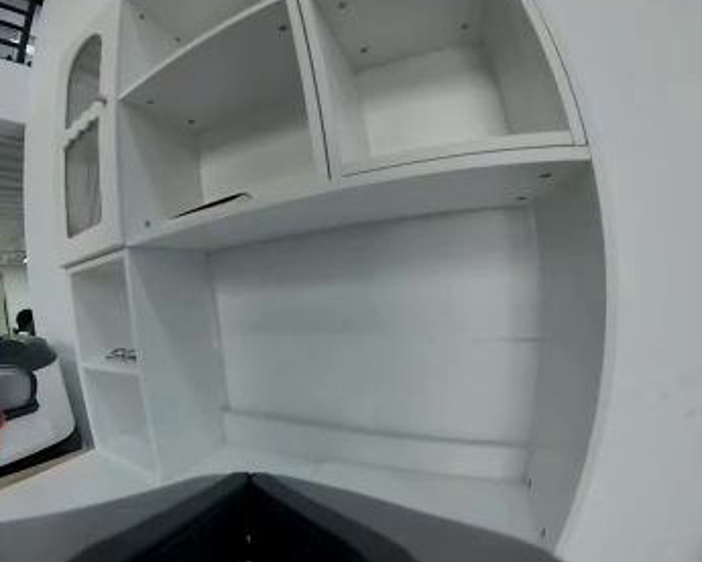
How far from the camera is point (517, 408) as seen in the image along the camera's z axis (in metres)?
0.544

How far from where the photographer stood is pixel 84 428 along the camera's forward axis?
0.837 meters

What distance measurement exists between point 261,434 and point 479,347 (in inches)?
20.38

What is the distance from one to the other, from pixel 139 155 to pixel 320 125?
419 mm

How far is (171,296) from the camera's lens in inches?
22.69

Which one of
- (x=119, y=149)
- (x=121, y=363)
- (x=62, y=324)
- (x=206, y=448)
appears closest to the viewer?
(x=119, y=149)

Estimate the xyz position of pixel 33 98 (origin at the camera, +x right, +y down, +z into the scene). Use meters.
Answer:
(-1.672, -1.167, 1.037)

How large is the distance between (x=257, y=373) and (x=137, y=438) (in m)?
0.398

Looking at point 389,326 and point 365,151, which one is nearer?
point 365,151

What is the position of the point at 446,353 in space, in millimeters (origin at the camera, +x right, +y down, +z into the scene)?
(181, 129, 580)

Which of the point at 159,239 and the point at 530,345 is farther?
the point at 530,345

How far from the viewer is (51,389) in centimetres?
70.8

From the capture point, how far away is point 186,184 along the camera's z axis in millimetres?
652

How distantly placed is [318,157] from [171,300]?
1.437 ft

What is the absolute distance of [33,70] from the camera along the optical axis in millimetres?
1060

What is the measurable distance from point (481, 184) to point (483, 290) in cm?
22.0

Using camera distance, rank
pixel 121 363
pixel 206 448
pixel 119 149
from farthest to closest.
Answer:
pixel 206 448 → pixel 121 363 → pixel 119 149

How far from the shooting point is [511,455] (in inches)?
20.72

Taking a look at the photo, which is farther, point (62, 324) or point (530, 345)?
point (62, 324)

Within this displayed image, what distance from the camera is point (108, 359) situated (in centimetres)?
55.8

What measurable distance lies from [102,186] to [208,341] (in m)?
0.429

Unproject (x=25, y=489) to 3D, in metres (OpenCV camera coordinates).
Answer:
(-0.672, 0.451, 0.318)

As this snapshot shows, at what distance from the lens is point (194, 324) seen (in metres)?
0.634
